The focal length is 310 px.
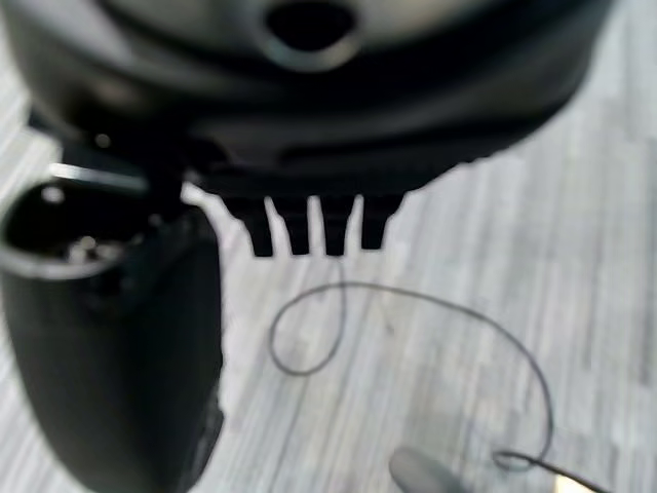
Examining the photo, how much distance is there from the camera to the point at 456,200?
2.216 ft

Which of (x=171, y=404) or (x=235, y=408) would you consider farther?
(x=235, y=408)

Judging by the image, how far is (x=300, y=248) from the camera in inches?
5.63

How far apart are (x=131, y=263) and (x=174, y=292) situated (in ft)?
0.054

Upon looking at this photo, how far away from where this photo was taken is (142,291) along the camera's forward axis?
0.075 m

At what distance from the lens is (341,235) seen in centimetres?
13.3

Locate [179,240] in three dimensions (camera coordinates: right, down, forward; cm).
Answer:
(-4.0, -0.4, 8.3)

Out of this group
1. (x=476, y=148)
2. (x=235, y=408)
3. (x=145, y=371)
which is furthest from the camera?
(x=235, y=408)

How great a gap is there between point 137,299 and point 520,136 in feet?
0.299

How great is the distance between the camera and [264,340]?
71.3cm

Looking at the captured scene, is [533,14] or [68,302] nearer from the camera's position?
[533,14]

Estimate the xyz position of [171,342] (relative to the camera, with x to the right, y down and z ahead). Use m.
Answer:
(-0.044, 0.024, 0.088)

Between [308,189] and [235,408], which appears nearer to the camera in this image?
[308,189]

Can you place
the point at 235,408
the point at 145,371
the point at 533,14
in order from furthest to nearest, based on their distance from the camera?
the point at 235,408 → the point at 145,371 → the point at 533,14

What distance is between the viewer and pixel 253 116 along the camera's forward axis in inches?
2.10

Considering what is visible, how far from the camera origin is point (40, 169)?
3.862 feet

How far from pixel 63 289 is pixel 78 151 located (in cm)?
2.9

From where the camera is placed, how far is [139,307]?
7.5 centimetres

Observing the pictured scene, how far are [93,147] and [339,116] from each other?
0.053 meters

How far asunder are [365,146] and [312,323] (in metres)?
0.651

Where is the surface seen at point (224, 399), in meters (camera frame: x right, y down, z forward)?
(-0.229, 0.313, 0.690)

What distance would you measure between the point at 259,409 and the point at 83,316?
26.22 inches

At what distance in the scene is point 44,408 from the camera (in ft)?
0.257
